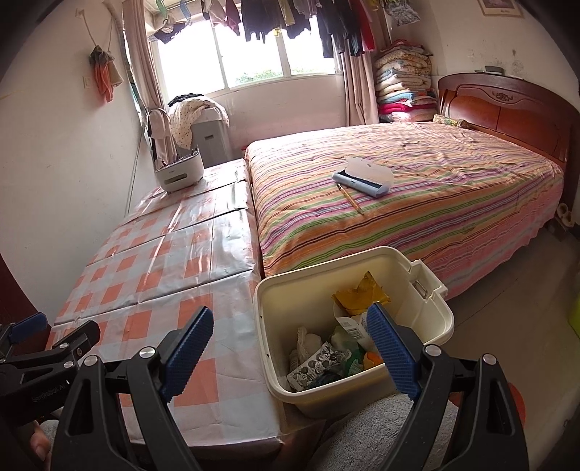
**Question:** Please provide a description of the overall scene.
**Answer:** The scene is a bedroom in which a bed with a striped cover stands beside a surface draped in a checkered sheet. A pale plastic tub holding assorted wrappers and packets is in the foreground, between the black jaws of a gripper. Clothes hang in front of a bright window, and a stack of folded fabrics stands near the wooden headboard.

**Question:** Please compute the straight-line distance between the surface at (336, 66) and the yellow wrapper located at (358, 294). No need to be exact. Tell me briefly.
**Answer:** 3.11 m or so.

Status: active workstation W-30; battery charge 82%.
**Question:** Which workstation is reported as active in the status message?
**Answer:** Workstation W-30

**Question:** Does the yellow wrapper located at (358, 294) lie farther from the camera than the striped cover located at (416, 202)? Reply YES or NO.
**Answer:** NO.

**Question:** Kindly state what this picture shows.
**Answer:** The picture shows a bedroom viewed from behind a black two-armed gripper, with a cream tub of mixed items in front of a bed and a sheet-covered surface.

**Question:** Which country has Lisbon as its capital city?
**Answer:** Lisbon is the capital city of Portugal.

